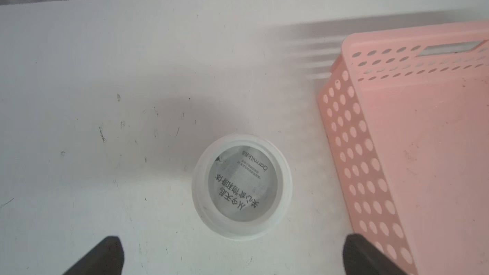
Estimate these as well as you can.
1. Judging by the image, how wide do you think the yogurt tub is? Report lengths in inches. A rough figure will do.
about 3 inches
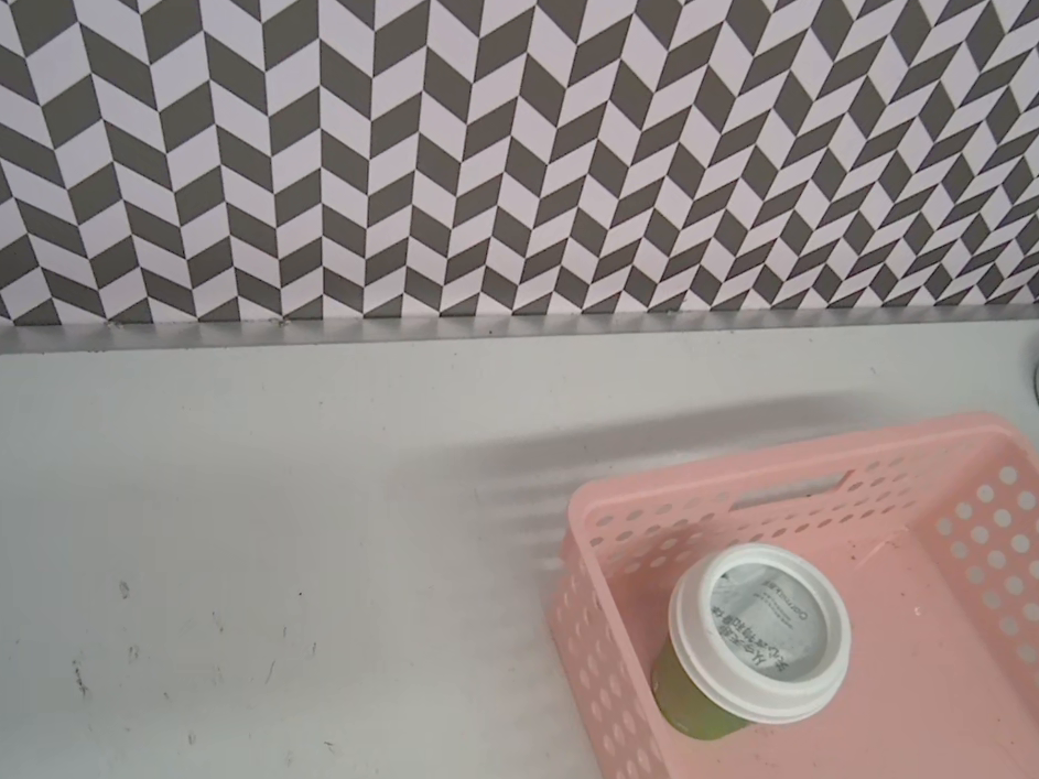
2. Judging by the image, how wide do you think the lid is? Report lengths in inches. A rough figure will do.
about 3 inches
